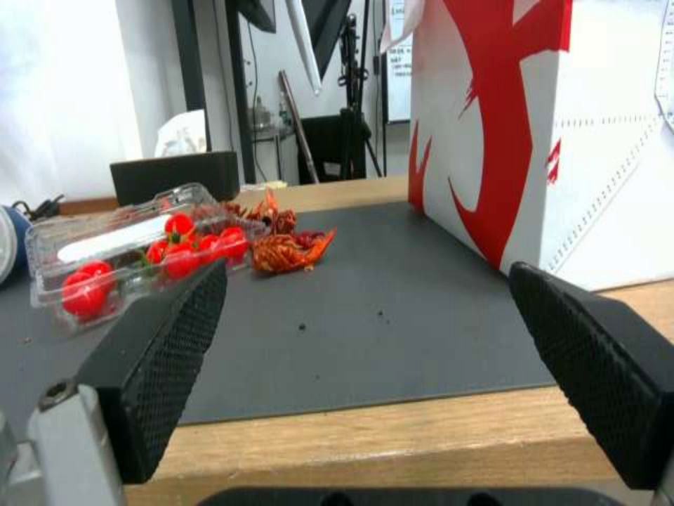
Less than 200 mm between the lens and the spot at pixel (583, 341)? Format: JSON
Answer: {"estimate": true}
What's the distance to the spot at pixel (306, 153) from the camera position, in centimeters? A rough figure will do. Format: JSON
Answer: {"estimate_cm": 265}
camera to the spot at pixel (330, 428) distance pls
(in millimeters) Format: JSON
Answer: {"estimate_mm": 179}
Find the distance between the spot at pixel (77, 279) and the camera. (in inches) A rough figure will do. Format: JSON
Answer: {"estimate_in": 12}
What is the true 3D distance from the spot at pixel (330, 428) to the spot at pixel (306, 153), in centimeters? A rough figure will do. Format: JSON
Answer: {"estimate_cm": 257}
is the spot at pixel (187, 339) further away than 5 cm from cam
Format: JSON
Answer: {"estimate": true}
